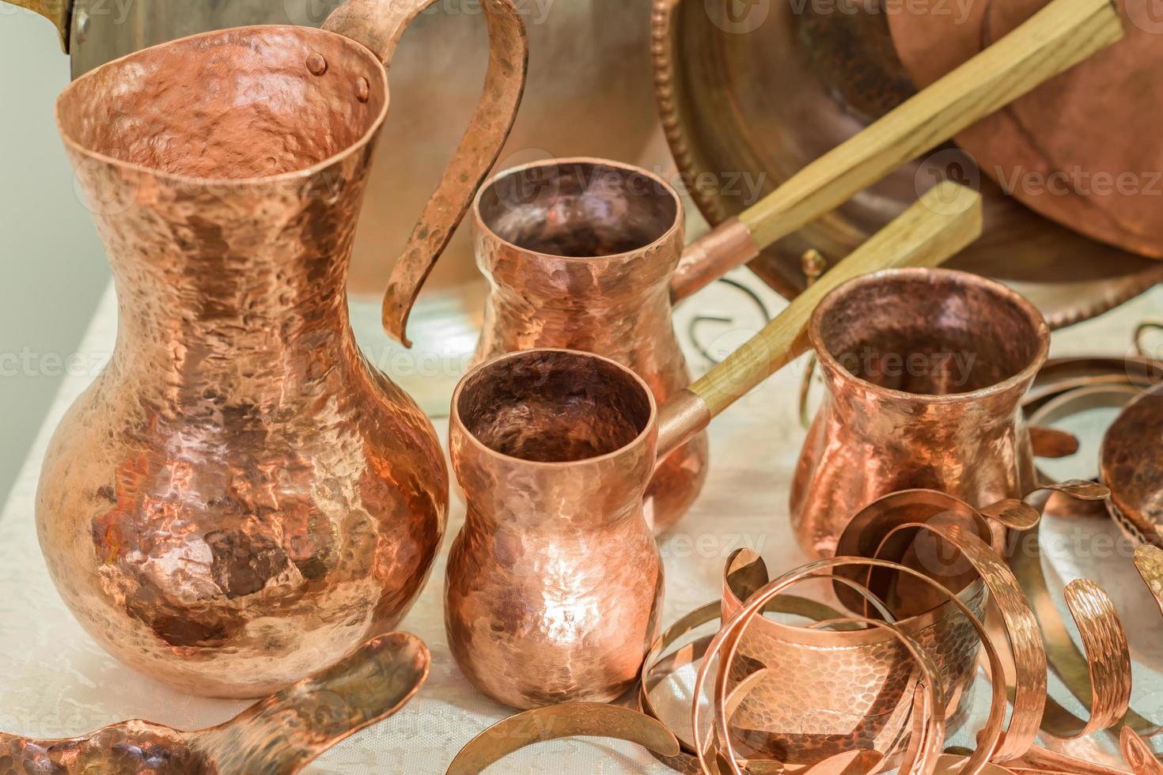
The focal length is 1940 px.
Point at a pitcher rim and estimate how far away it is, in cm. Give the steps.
Pixel: (227, 180)
Edge pixels: (57, 126), (390, 101)
Apparent size = sqrt((390 - 57)**2 + (126 - 101)**2) = 334 px
Actual size ~ 10.2 cm
Depth = focal length * actual size / apparent size = 1940 * 10.2 / 334 = 59.2 cm
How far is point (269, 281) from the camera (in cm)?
61.3
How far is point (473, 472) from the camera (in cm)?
65.5
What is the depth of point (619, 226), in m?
0.78
